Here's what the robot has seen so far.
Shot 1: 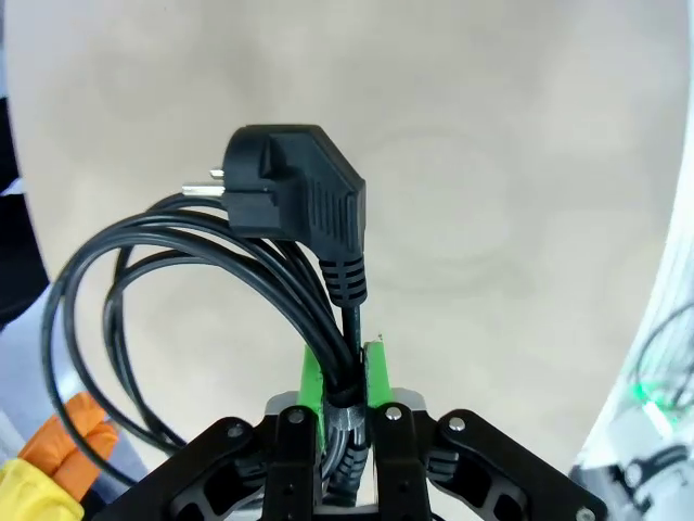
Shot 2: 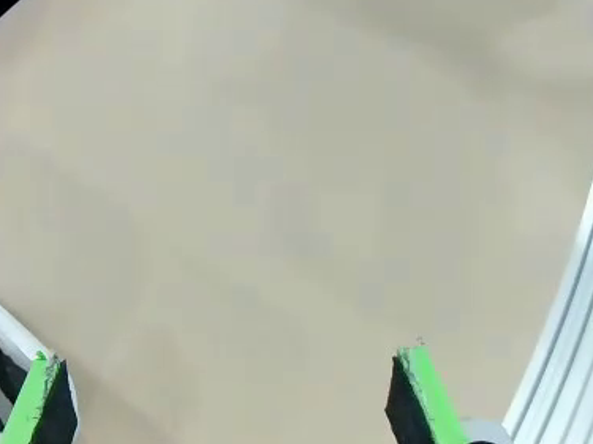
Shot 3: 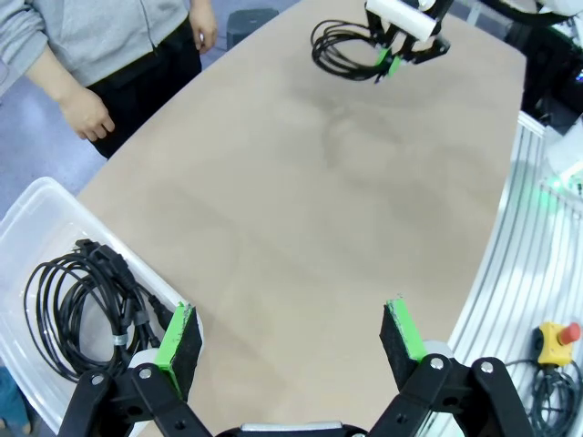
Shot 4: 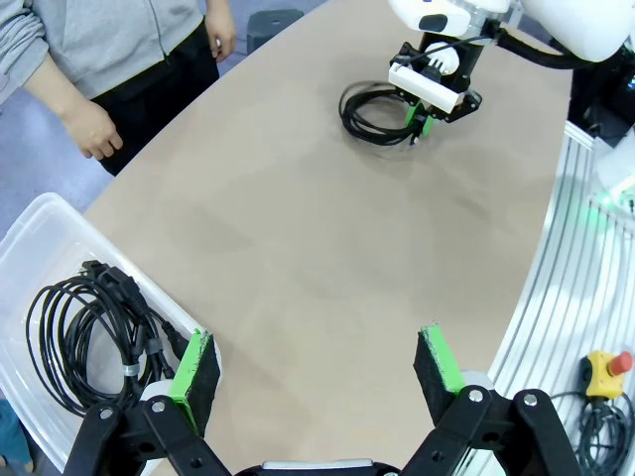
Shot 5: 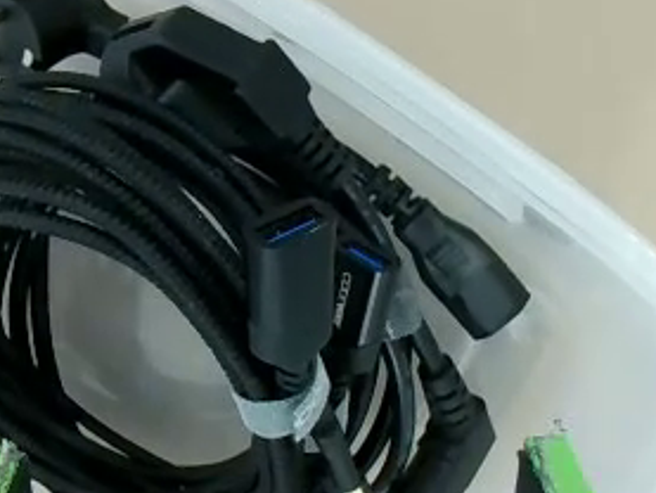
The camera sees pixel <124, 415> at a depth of 30.5 cm.
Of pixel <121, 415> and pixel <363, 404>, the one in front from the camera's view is pixel <363, 404>.
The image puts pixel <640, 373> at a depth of 28.9 cm.
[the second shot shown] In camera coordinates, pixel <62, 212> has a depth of 43.7 cm.
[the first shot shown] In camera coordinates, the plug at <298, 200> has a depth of 10.6 cm.
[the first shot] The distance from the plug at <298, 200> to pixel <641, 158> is 27.8 cm.
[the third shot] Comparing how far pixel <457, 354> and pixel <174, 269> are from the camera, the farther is pixel <457, 354>.
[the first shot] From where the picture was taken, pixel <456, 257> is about 28.5 cm away.
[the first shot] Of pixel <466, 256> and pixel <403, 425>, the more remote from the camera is pixel <466, 256>.
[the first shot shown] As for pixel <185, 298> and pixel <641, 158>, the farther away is pixel <185, 298>.
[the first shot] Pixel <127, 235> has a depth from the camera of 12.1 cm.
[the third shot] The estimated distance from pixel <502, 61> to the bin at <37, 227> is 103.9 cm.
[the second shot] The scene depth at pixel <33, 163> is 45.2 cm.
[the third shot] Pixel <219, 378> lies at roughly 36.7 cm from the camera.
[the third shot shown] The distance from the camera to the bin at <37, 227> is 38.3 cm.
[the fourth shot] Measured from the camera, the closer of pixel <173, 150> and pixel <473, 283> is pixel <473, 283>.
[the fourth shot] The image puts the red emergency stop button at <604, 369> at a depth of 44.9 cm.
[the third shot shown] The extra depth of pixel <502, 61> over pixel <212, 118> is 10.8 cm.
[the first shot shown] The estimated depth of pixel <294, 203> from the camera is 10.6 cm.
